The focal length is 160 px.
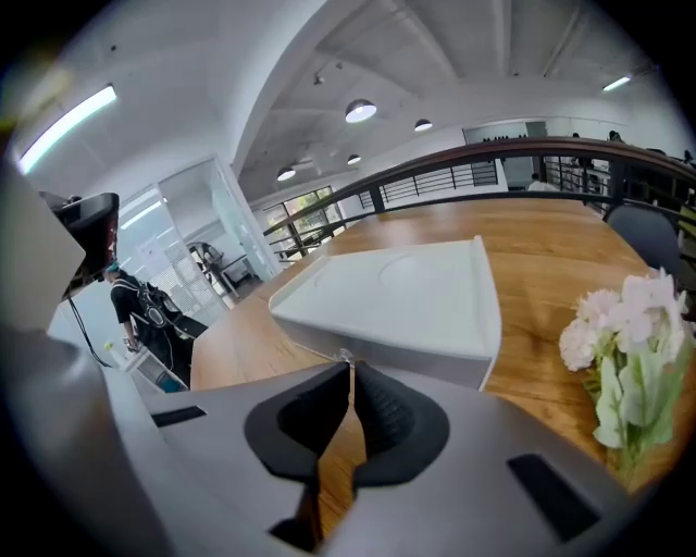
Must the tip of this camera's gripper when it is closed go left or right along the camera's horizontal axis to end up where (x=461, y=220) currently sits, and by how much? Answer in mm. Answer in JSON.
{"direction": "right", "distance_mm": 350}

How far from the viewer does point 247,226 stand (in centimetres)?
230.3

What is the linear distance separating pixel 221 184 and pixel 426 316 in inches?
131.72

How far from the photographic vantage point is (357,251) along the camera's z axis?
1.692 ft

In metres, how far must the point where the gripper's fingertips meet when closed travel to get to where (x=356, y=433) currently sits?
0.088

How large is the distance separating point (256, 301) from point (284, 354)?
0.298 m

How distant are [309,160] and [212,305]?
5477 millimetres

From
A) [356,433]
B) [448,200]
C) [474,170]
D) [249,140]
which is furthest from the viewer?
[474,170]

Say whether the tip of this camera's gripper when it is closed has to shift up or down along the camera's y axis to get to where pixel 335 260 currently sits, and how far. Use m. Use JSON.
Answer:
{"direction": "up", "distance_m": 0.085}

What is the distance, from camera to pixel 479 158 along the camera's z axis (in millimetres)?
509

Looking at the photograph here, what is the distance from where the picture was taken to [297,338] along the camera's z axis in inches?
8.19

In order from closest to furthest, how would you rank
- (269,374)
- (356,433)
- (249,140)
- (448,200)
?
1. (356,433)
2. (269,374)
3. (448,200)
4. (249,140)

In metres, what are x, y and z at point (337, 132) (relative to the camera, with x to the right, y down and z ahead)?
(-0.475, -5.352, 4.731)

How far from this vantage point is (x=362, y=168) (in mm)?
6760

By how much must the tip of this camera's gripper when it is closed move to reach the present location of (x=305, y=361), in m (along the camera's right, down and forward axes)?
(-0.056, 0.059, 0.101)

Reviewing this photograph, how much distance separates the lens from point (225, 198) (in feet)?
7.373

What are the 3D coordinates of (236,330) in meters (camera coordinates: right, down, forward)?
(-0.286, 0.125, 0.353)

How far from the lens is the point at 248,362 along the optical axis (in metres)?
0.240

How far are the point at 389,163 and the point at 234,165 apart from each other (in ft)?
19.999

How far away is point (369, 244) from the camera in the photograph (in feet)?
1.761

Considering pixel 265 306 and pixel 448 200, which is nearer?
pixel 265 306

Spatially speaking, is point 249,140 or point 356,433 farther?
point 249,140

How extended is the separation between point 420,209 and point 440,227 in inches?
11.26

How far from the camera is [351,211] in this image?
7.004 m

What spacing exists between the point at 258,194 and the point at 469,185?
25.284ft

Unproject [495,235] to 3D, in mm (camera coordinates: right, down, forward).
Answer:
(334, -104, 300)

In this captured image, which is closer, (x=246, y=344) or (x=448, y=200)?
(x=246, y=344)
